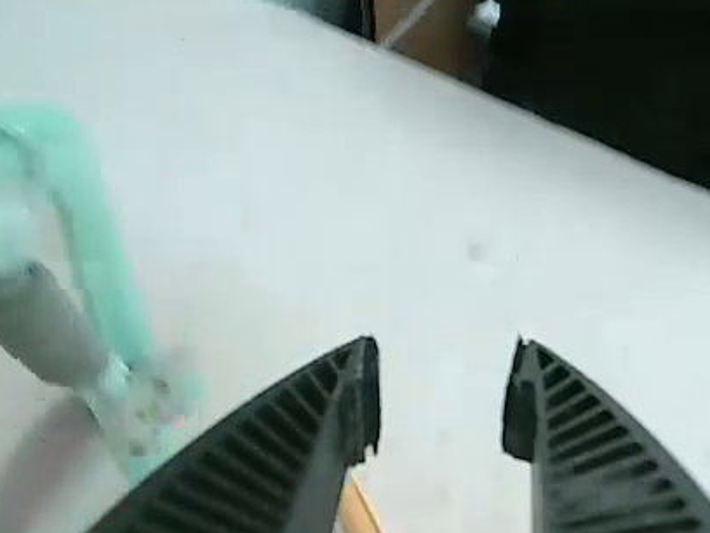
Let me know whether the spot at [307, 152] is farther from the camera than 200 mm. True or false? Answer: True
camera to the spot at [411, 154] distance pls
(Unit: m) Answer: 0.519 m
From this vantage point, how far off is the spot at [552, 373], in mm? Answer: 124 mm
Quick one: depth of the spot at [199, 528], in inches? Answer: 3.6 in
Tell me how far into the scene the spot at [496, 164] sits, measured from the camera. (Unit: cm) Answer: 51.6 cm
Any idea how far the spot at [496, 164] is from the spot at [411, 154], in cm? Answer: 5.8 cm
